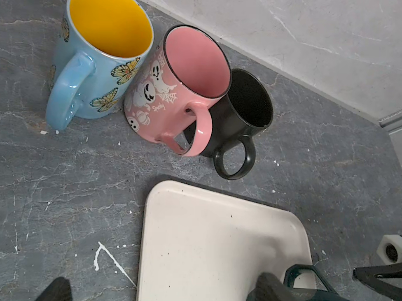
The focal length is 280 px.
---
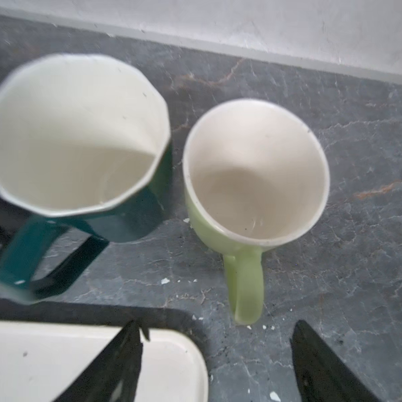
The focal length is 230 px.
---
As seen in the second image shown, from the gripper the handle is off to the left.
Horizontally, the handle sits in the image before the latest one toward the left.
